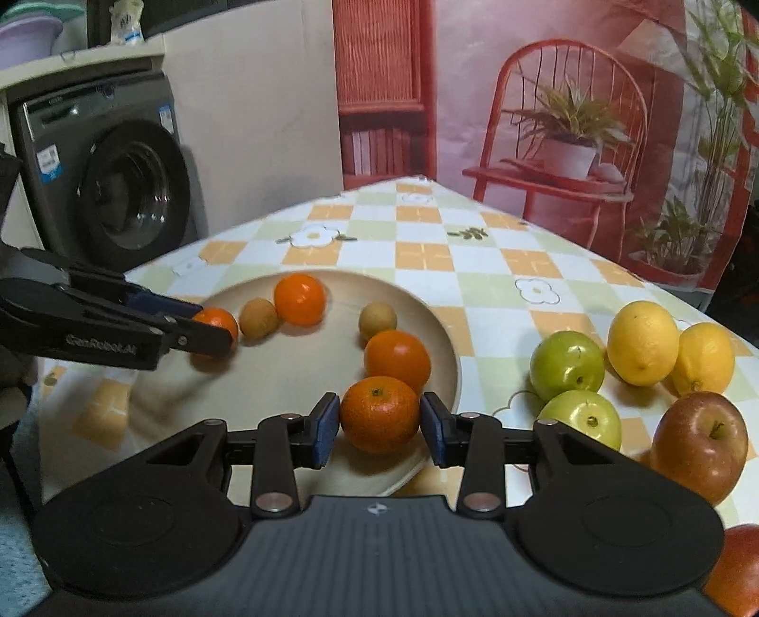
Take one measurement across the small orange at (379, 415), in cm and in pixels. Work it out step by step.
Real span ≈ 3.2 cm
Endpoints: (379, 376), (379, 453)
Span in the image = 453 − 376 = 77 px
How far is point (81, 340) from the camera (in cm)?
10.5
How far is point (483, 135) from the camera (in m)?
0.689
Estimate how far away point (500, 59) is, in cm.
57.3
